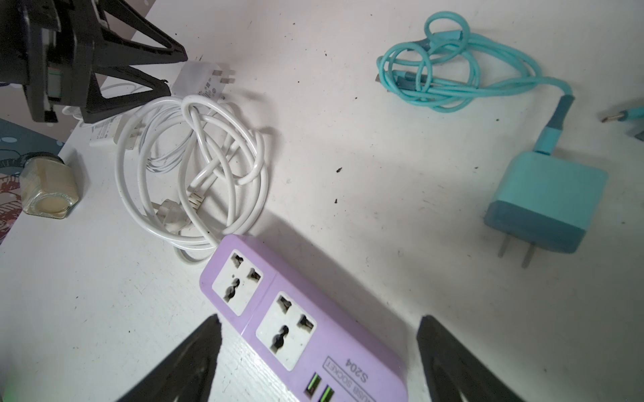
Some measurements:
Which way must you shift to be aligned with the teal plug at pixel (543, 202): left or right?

right

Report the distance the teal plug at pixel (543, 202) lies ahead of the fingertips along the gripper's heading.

about 5.1 centimetres

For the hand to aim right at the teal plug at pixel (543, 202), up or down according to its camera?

up

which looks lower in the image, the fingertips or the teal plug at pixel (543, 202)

the fingertips

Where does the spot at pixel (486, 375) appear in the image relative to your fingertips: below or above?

below

